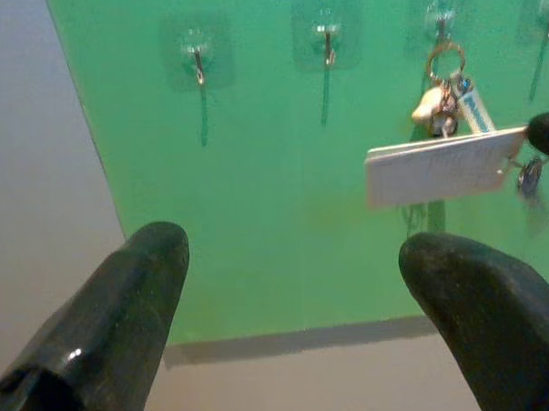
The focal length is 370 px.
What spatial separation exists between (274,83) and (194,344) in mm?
304

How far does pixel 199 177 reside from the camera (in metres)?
0.328

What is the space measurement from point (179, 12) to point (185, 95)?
0.059 m

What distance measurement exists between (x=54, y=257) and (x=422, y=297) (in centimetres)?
36.8

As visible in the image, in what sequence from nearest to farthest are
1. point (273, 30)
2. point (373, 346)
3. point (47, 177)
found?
1. point (273, 30)
2. point (47, 177)
3. point (373, 346)

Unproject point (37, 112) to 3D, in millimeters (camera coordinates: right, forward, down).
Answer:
(-186, 293, -73)

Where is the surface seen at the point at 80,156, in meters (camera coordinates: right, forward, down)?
(-0.163, 0.314, -0.041)

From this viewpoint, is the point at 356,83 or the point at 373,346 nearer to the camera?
the point at 356,83

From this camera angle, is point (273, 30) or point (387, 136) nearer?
point (273, 30)

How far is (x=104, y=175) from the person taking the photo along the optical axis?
323 millimetres

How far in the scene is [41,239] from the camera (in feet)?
1.144

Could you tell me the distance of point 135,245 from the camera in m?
0.082

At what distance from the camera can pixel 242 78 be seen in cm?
29.5

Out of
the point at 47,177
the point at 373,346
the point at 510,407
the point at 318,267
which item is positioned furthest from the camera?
the point at 373,346

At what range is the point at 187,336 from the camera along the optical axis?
41.2 centimetres

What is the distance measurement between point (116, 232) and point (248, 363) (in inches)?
9.04

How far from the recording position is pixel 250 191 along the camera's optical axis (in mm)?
338

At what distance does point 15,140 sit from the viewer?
0.302 m

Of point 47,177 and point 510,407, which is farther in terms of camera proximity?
point 47,177

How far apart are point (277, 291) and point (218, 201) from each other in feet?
0.397

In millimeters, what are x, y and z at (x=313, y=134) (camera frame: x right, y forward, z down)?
(34, 321, -61)

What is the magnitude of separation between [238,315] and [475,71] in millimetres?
327

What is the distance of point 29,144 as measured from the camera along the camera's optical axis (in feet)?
1.000
